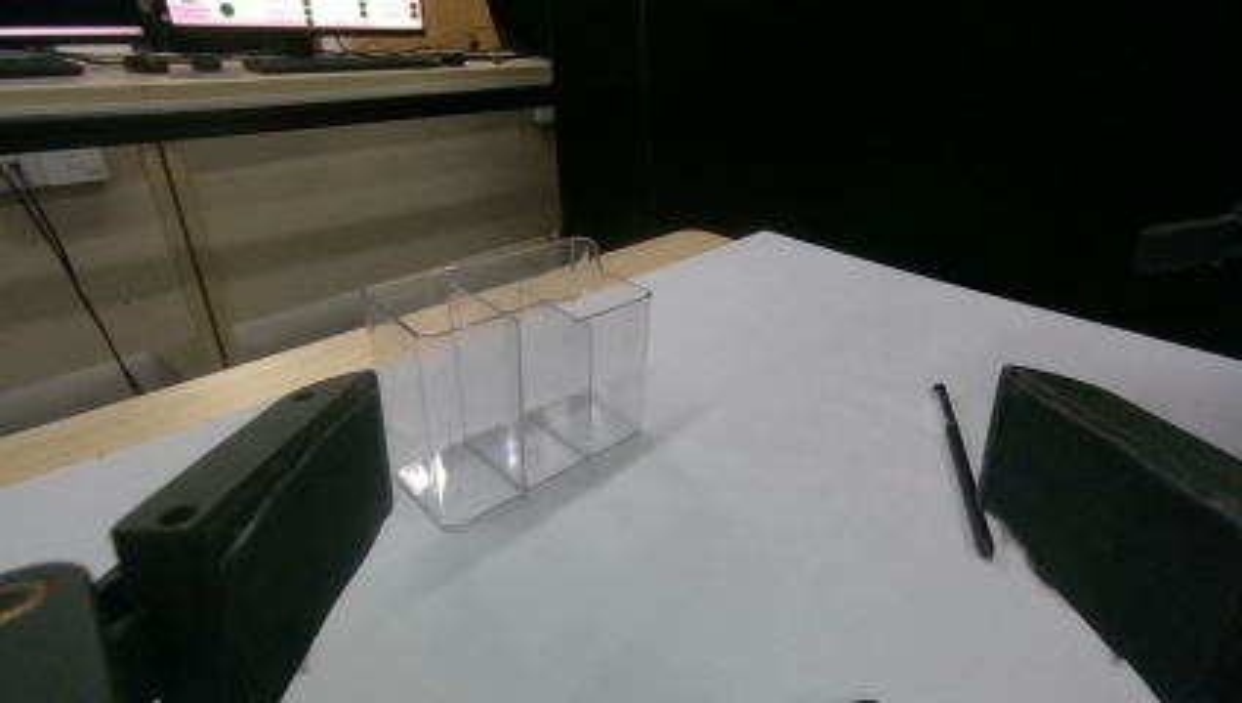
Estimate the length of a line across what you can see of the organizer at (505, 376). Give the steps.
Physical size ≈ 11.5 cm
Edges: (484, 253), (549, 475)
Size in the image = √((549 - 484)² + (475 - 253)²) = 231 px
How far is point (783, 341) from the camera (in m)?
0.471
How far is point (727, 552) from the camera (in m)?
0.287
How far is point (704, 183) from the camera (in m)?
1.448
